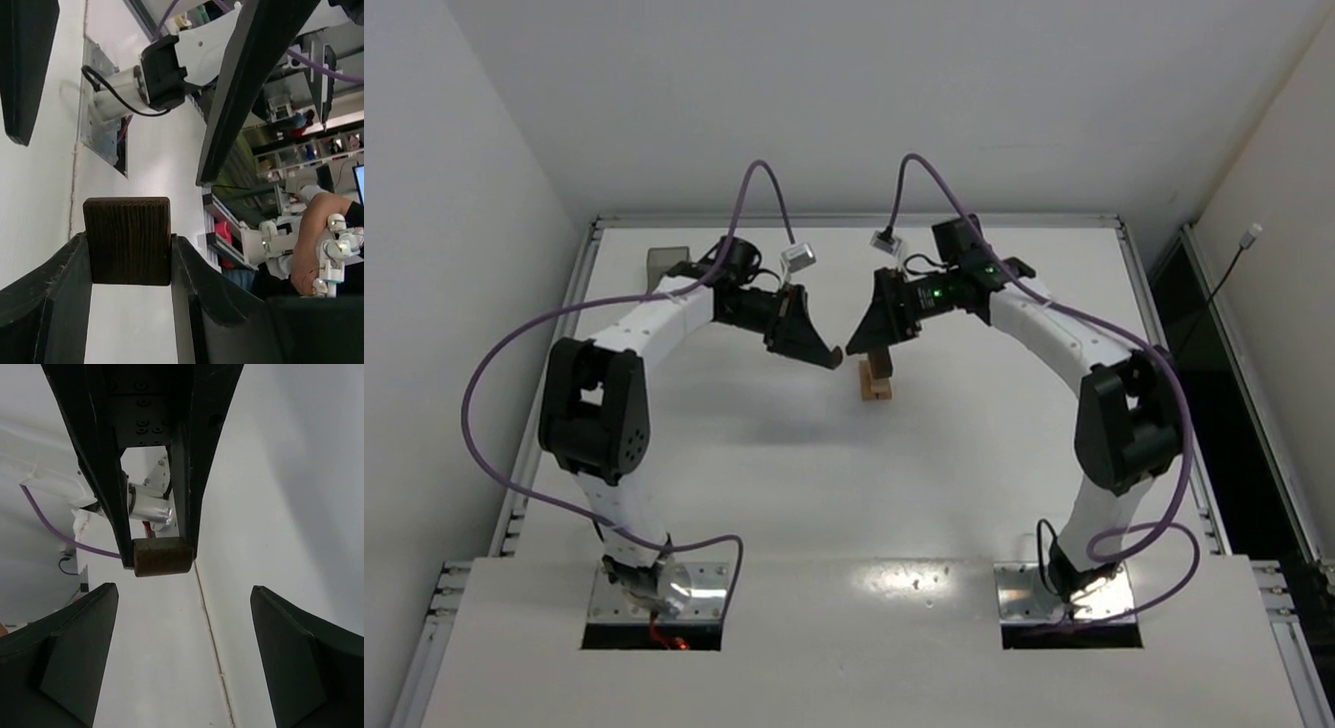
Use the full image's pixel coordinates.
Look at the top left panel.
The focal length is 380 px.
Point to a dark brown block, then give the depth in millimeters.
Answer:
(127, 240), 131 millimeters

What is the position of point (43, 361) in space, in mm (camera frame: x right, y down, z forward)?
(-29, 37, 74)

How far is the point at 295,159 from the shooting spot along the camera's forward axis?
17.577 feet

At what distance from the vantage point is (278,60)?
120 millimetres

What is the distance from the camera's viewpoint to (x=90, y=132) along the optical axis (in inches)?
21.33

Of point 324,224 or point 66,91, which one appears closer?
point 66,91

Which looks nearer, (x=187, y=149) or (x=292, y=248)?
(x=187, y=149)

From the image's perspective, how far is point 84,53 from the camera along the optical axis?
58.4cm

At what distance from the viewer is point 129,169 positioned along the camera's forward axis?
2.071 ft

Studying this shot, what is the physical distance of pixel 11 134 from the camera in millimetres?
134

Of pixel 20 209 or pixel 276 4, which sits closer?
pixel 276 4

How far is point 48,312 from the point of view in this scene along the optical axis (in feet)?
0.26

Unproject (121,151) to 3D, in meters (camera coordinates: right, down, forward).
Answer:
(-0.101, -0.051, 0.620)

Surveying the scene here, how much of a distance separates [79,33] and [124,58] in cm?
14.1

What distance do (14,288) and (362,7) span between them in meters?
0.42

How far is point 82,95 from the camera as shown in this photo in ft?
1.80

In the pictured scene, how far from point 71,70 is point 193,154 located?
497mm

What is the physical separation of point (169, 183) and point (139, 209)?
66.3 centimetres
